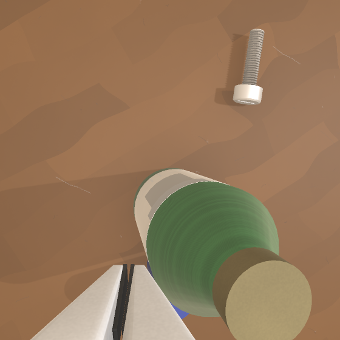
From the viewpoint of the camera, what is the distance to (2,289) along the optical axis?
0.244 metres

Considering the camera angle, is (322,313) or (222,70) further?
(322,313)

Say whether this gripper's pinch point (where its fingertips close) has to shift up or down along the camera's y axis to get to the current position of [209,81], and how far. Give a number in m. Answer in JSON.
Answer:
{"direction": "up", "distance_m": 0.105}

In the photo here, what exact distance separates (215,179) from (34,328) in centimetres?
19.2

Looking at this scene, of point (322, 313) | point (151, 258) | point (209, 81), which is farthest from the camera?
point (322, 313)

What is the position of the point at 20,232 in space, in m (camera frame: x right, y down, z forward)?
(-0.117, 0.049, 0.243)

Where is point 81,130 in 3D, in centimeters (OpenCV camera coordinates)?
(-7.0, -3.1, 24.5)

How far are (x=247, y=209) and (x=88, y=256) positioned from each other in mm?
164

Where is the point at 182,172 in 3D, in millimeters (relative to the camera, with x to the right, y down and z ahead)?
(9, 2, 214)

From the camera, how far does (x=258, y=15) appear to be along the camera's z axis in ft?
0.868

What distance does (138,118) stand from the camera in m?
0.253

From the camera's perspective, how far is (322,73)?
0.917ft

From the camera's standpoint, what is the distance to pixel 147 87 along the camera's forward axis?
0.827ft

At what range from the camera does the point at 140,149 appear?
0.255 metres

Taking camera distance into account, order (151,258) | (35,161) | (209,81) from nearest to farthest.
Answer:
(151,258), (35,161), (209,81)

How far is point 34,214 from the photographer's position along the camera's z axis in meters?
0.244

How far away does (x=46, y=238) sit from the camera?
0.247 metres

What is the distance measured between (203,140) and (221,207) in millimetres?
137

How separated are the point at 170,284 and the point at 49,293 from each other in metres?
0.160

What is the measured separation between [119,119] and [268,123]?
130 mm

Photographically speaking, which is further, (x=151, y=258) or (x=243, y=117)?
(x=243, y=117)

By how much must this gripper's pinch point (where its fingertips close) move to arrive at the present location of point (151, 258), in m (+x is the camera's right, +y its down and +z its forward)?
(0.004, 0.010, 0.050)

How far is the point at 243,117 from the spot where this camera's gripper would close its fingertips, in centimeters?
20.7

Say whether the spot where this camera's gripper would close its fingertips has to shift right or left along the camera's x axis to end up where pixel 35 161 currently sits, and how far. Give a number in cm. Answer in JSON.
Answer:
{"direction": "left", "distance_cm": 9.3}

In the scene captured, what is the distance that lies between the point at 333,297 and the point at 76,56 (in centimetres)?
32.0

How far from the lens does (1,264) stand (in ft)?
0.794
